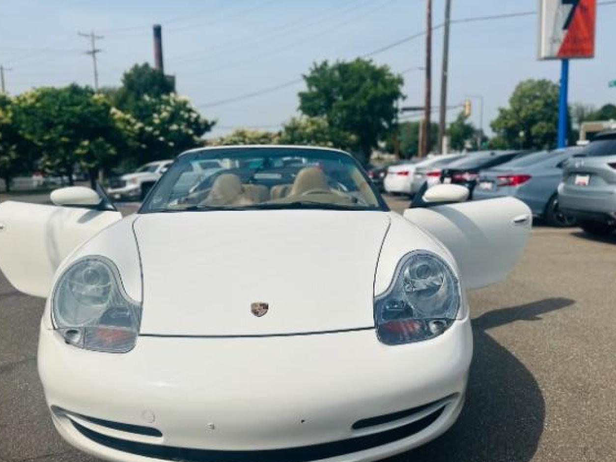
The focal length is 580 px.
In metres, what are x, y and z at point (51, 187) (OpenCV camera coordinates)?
(-18.02, -3.03, 40.83)

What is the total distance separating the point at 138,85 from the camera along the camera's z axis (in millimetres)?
51391

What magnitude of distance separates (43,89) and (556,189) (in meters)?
28.0

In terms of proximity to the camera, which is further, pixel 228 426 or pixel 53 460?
pixel 53 460

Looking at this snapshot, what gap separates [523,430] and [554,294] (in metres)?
2.90

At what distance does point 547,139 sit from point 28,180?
58551 millimetres

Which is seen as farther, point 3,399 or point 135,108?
point 135,108

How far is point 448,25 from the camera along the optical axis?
26.6 metres

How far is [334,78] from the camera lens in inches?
1848

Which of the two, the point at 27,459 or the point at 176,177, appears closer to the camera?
the point at 27,459

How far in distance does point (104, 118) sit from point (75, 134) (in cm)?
169

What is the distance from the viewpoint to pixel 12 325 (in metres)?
4.53

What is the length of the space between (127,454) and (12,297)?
4.19 m

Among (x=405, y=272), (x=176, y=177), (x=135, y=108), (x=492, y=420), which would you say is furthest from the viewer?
(x=135, y=108)

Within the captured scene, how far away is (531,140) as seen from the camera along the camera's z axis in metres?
74.1

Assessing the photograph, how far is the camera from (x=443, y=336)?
84.0 inches

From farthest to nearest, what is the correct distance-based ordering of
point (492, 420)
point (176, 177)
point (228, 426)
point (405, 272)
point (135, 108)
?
point (135, 108)
point (176, 177)
point (492, 420)
point (405, 272)
point (228, 426)

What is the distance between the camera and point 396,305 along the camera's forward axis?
2.19 metres

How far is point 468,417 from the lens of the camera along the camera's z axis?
2752mm

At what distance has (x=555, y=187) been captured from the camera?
971 centimetres

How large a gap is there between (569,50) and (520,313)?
17.3 meters

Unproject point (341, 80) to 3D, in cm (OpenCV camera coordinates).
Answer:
(271, -1209, 4693)

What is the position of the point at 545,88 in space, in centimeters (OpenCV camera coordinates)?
(3075, -1846, 7587)
